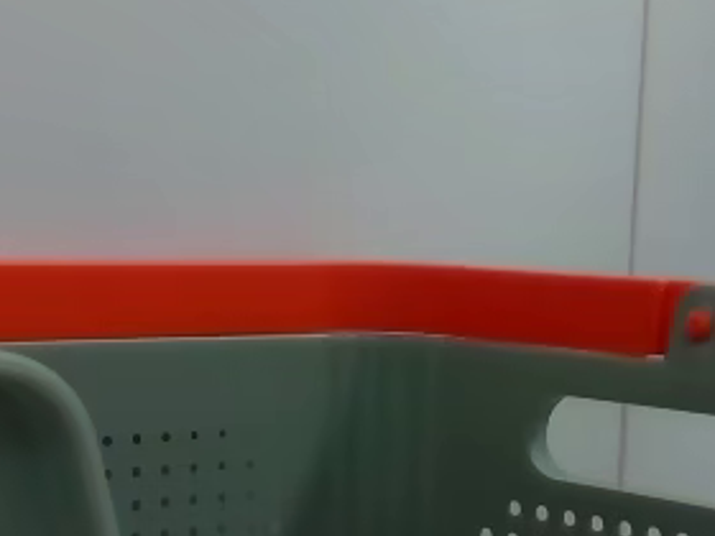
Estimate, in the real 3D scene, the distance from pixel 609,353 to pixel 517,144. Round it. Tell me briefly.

The direct distance between pixel 609,353 and pixel 517,144 works out to 15 centimetres.

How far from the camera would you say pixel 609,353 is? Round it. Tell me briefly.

Seen from the camera, pixel 609,353 lies at a depth of 47 centimetres.

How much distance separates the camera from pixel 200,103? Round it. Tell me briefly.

In camera coordinates, pixel 200,103 has a depth of 50 centimetres.

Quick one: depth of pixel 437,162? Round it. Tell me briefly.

Looking through the camera, pixel 437,162 is about 57 centimetres away.

